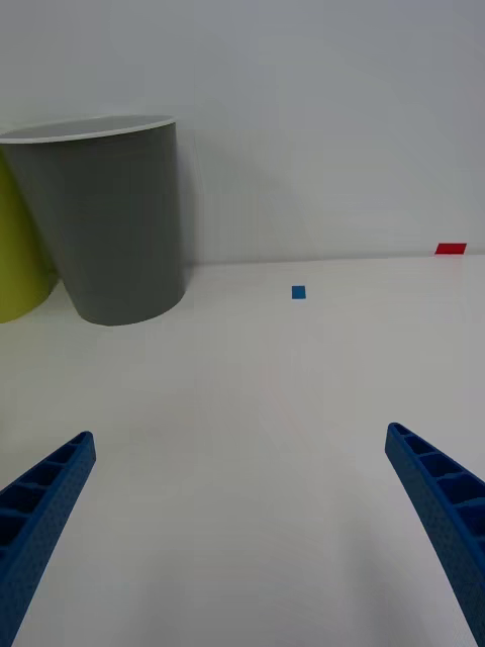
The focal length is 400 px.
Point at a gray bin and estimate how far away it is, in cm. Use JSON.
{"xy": [111, 216], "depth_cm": 42.8}
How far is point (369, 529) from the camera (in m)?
0.270
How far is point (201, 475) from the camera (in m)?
0.316
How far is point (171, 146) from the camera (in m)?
0.445
